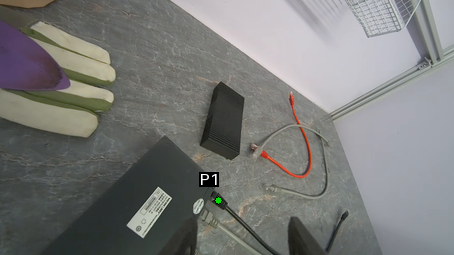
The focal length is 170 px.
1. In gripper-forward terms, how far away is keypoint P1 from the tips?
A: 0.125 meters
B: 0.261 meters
A
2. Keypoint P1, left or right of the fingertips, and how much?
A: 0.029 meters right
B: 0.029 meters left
B
